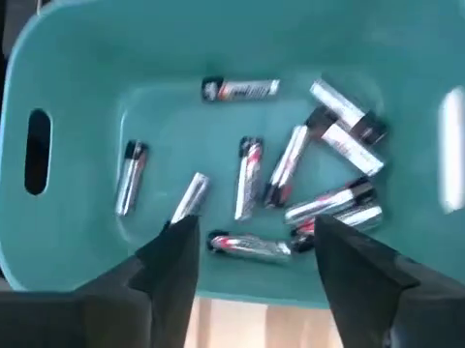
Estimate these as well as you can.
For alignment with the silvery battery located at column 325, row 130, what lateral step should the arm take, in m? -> 0.046 metres to the right
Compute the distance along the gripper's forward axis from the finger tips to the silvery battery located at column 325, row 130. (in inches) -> 3.2 inches
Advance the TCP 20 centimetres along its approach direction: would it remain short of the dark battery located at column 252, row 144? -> no
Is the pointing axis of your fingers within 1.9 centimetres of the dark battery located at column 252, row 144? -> yes
